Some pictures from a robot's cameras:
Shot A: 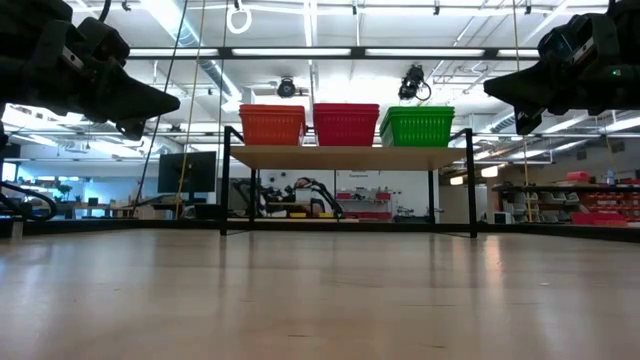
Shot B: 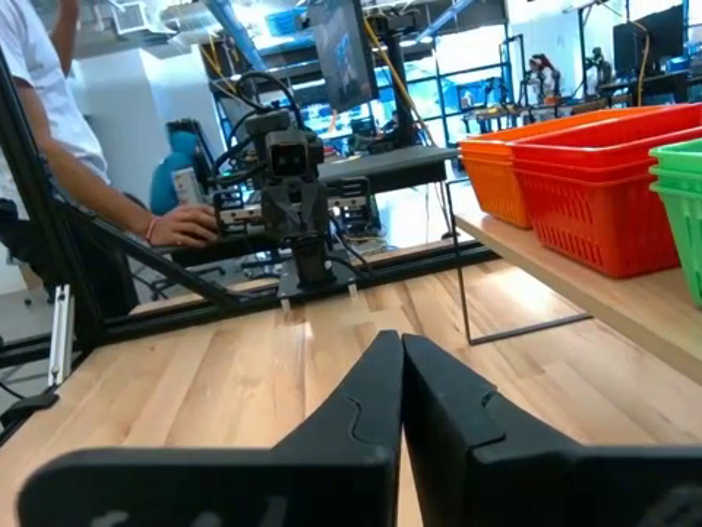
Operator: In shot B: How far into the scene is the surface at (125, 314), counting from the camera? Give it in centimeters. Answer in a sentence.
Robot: I'd estimate 80.7cm.
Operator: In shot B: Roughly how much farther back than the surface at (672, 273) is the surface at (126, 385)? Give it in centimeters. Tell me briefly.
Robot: Approximately 34.2cm.
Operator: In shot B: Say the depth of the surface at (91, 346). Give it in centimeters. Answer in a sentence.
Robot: It's 73.9cm away.
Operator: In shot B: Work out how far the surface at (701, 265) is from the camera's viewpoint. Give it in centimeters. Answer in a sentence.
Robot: It's roughly 19.0cm from the lens.
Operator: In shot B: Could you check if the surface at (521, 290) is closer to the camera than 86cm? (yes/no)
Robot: Yes.
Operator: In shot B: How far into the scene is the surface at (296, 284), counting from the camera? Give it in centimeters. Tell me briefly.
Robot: Looks like 76.5cm.
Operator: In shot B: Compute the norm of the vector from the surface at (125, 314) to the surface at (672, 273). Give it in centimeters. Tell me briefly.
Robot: Best guess: 79.4cm.
